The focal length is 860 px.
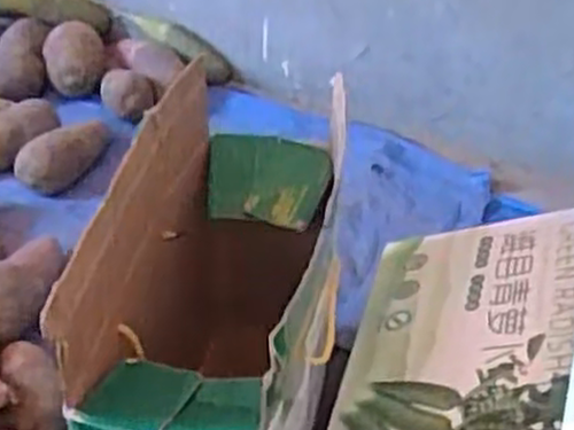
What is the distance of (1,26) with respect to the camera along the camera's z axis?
1355 mm

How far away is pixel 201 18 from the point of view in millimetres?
1323

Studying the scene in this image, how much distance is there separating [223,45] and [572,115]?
1.703 ft

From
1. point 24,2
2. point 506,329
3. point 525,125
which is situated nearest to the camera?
point 506,329

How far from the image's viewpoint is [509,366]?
701mm

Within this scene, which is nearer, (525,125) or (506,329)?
(506,329)

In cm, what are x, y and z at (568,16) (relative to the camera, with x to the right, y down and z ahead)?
(35.7, -25.0, 110.8)

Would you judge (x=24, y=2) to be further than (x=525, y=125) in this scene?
Yes

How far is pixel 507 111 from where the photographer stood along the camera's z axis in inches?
47.48

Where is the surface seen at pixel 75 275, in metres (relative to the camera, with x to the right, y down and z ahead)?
(-0.135, 0.039, 0.552)

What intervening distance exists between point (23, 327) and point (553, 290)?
545 millimetres

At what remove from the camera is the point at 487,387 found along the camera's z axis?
691 millimetres

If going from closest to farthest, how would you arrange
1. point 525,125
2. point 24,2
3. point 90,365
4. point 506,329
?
1. point 90,365
2. point 506,329
3. point 525,125
4. point 24,2

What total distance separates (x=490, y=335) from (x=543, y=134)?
52.9 cm

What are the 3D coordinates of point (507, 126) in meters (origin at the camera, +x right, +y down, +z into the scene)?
(0.309, -0.122, 1.212)

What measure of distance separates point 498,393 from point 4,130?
30.76 inches

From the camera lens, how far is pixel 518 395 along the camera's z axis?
672 mm

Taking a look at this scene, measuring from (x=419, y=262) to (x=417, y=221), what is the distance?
27.7 cm

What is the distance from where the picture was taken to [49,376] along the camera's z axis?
880 mm

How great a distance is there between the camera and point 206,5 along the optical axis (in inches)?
51.63

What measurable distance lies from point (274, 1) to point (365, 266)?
0.42 m

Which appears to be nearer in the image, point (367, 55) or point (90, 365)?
point (90, 365)

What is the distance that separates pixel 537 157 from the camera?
1202 mm
